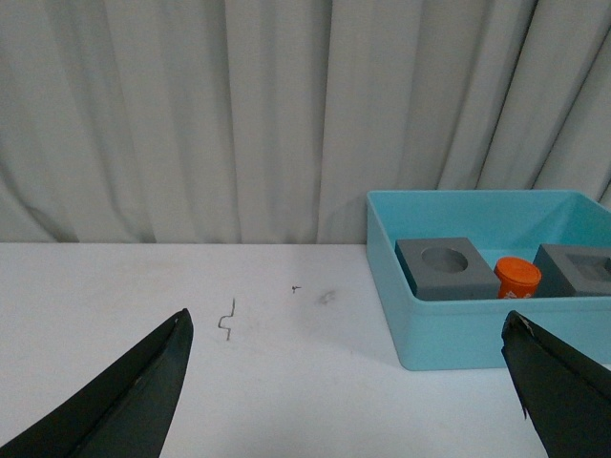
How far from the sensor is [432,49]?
0.448 metres

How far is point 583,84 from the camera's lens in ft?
1.558

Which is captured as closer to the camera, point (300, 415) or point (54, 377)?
point (300, 415)

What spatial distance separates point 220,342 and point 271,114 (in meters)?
0.279

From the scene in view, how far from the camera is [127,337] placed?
433 mm

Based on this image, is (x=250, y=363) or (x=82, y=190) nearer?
(x=250, y=363)

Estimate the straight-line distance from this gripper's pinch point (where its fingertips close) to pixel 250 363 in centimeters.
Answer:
33.0

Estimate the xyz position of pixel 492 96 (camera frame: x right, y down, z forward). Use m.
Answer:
(0.231, -0.171, 0.468)

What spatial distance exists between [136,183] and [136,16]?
0.214 m

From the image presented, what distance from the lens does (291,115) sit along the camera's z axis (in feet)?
1.565

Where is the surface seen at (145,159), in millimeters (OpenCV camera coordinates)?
(-209, -98, 497)

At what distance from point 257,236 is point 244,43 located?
272 millimetres

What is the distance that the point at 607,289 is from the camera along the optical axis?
0.389 metres

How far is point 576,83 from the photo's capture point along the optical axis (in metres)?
0.468

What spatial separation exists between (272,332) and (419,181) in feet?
0.970

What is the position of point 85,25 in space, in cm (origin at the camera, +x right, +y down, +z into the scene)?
(-24.4, -23.3, 41.9)

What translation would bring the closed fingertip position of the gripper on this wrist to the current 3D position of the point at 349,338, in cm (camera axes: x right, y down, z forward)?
(4.2, 9.7, 33.3)

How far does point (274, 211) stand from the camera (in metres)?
0.561

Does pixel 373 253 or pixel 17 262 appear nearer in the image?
pixel 373 253

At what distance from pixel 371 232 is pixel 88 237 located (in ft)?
1.412

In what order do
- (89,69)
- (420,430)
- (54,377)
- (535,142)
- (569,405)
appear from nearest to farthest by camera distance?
(569,405), (420,430), (54,377), (89,69), (535,142)

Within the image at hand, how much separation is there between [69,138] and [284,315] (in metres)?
0.352

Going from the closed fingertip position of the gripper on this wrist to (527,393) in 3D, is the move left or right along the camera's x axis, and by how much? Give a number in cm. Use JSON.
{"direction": "right", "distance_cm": 4.4}

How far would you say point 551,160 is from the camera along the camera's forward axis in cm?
53.2

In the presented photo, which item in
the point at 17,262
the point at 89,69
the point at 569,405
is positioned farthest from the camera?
the point at 17,262

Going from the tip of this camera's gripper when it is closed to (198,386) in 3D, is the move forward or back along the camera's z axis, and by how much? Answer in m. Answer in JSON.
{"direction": "forward", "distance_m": 0.276}

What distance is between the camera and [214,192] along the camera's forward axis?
540 millimetres
